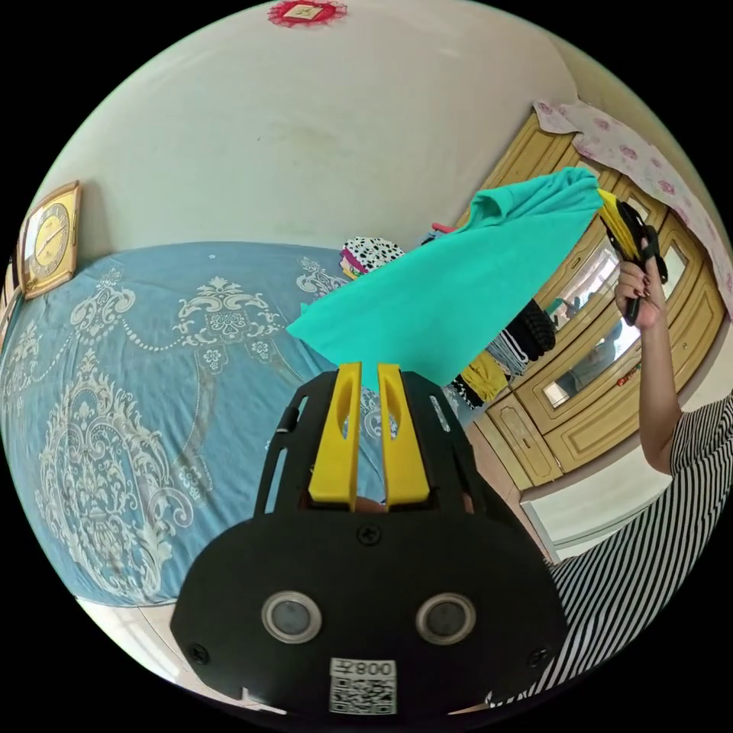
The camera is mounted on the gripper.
Query: What's the distance from my viewpoint to the point at (295,260)? Report lengths in mm. Roughly is fine.
Result: 1136 millimetres
Query: Report the depth value at the point at (251,444). Report lengths in mm. Roughly is fine.
Result: 498 millimetres
Query: Report the depth value at the point at (251,482). Report lengths in mm. Roughly is fine.
Result: 443 millimetres
Query: Let me know how far beyond the point at (250,290) the point at (537,437) sits along the viewing direction. Report lengths in mm. Roughly is fine.
Result: 967 millimetres
Query: How far back from the lens is the point at (485,433)? Report lengths in mm. Roughly is fine.
Result: 2184 millimetres
